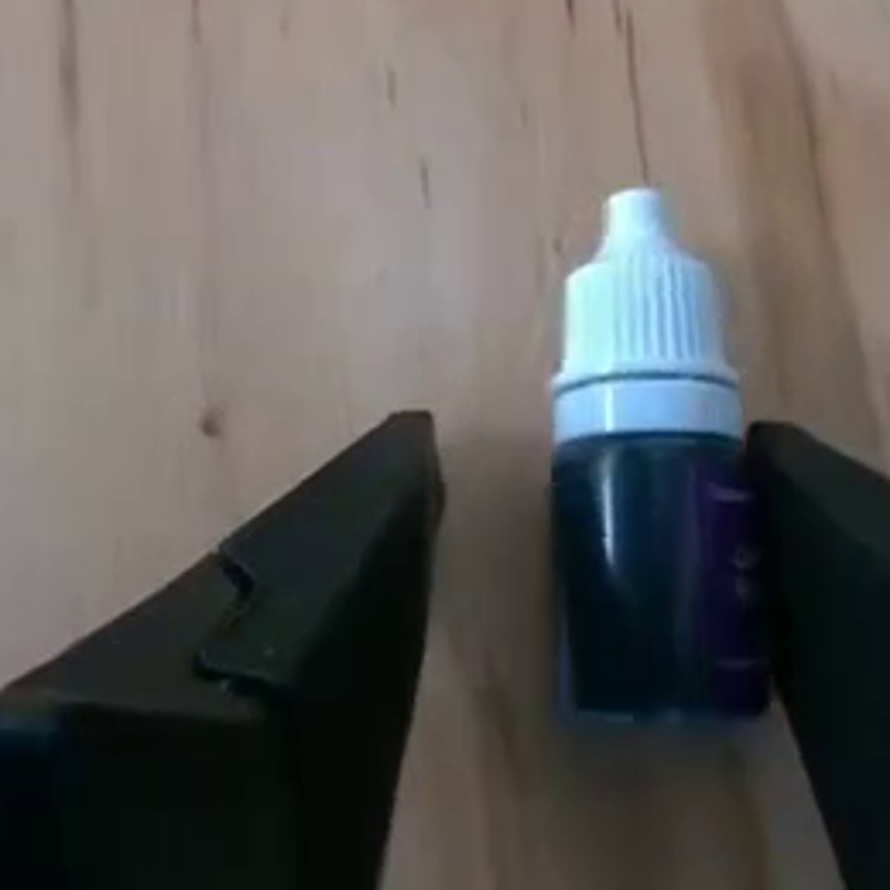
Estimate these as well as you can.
how wide the purple bottle is? Measure in centimeters.
1.4 centimetres
Please estimate the real-world length of the purple bottle, taking its longest visible dimension. Measure in centimeters.
4.3 centimetres
Quick one: depth of the purple bottle? Measure in centimeters.
8.3 centimetres
